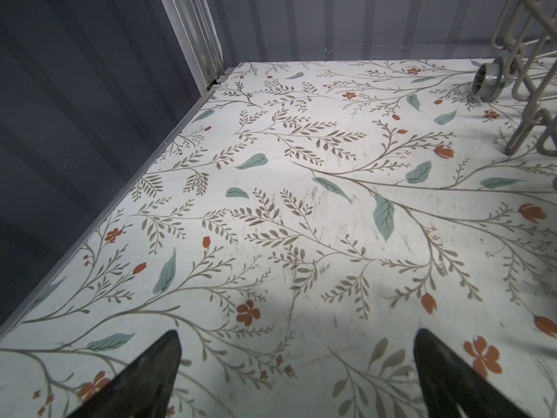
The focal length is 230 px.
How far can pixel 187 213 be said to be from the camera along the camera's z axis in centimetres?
20.8

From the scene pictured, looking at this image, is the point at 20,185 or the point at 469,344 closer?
the point at 469,344

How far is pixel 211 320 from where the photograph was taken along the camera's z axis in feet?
0.489

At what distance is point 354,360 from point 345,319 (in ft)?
0.064

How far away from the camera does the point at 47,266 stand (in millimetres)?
259

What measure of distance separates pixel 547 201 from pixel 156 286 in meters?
0.280

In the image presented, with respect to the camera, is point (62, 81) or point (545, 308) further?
point (62, 81)

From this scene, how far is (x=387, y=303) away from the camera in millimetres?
134

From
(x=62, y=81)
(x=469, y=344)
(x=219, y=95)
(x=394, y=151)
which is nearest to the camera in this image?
(x=469, y=344)

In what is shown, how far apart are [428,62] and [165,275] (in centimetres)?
37.2

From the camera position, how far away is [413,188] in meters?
0.179

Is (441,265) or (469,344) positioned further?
(441,265)

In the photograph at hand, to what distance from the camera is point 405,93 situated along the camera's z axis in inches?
10.13

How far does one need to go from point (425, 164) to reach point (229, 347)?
0.197 m

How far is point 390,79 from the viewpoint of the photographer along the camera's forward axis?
28.1 cm

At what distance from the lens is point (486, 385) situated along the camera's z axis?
6.1 centimetres

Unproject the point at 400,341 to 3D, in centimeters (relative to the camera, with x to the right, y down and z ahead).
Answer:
(6.6, 6.7, 12.2)

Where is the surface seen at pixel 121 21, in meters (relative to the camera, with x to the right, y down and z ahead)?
(-0.188, -0.211, 0.299)

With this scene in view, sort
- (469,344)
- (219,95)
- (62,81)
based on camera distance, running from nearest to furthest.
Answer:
(469,344)
(62,81)
(219,95)

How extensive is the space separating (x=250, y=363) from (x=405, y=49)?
1.338 feet

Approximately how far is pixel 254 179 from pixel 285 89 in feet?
0.514

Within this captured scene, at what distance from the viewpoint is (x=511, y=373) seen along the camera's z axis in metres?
0.104

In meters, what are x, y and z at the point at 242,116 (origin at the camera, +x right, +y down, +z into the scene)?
(-0.042, -0.105, 0.288)
